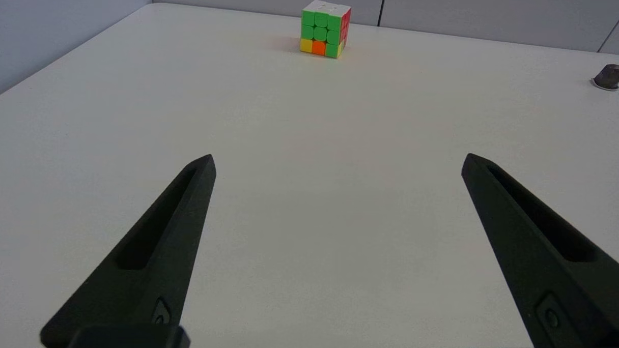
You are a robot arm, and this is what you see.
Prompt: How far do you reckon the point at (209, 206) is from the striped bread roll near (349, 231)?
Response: No striped bread roll in view, so I can't say.

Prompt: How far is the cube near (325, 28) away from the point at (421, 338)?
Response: 39.7 cm

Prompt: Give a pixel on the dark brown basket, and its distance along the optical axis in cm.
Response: The camera can't see the dark brown basket from here.

